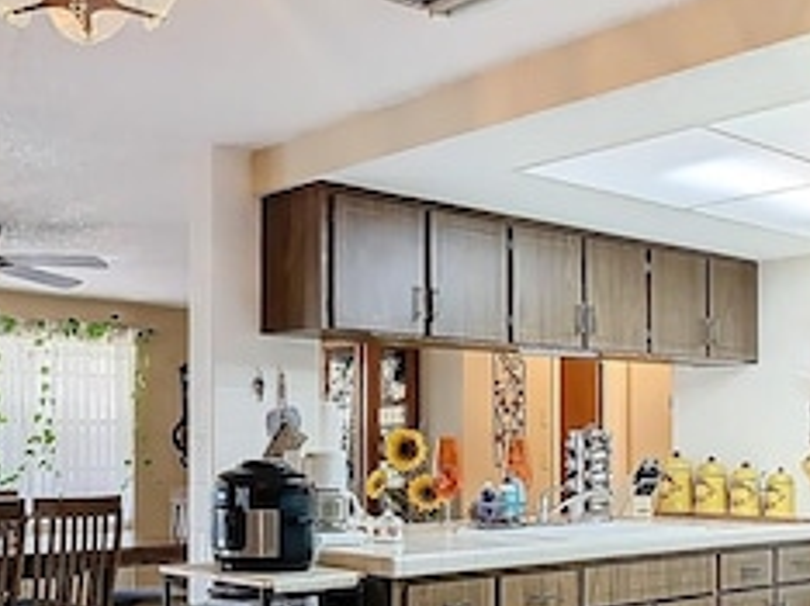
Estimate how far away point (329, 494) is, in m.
4.36
